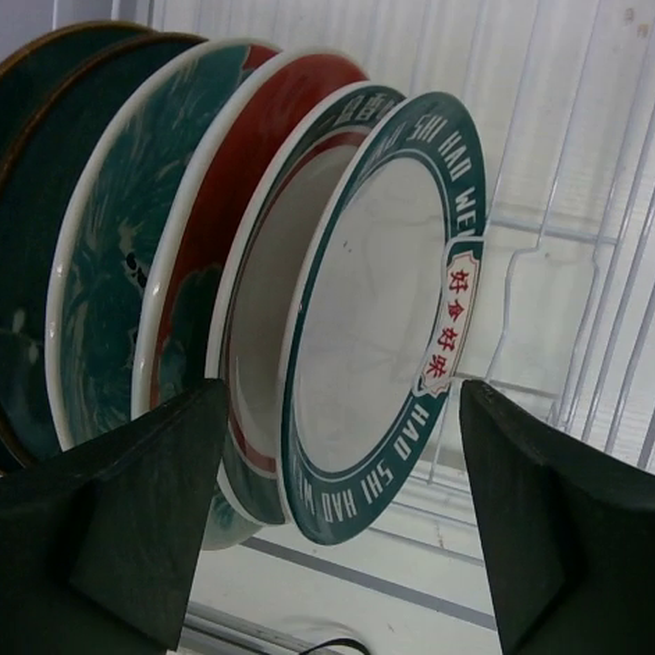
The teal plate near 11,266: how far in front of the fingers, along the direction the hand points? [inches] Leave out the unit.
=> 1.5
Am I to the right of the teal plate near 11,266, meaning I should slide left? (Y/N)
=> Y
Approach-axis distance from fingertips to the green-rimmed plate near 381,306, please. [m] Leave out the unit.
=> 0.088
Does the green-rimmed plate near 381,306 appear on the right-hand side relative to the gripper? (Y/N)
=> Y
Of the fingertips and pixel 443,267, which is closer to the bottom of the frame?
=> the fingertips
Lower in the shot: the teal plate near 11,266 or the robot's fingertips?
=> the robot's fingertips
